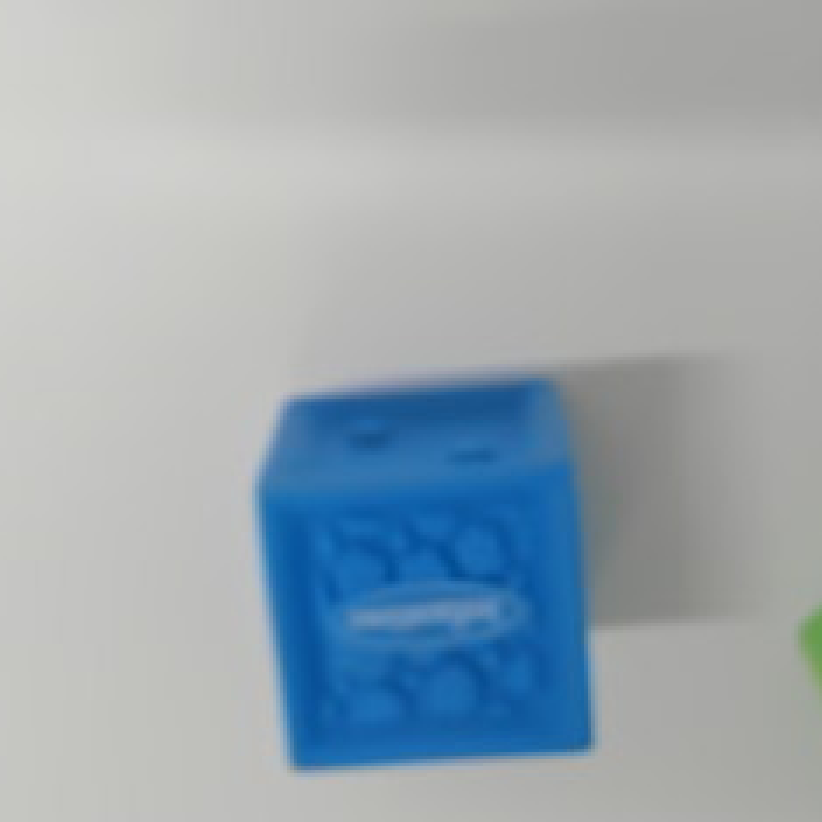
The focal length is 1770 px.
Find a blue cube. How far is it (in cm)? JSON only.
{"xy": [417, 512], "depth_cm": 29.6}
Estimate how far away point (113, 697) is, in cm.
36.2
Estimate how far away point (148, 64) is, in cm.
32.9
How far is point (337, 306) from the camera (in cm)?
34.0
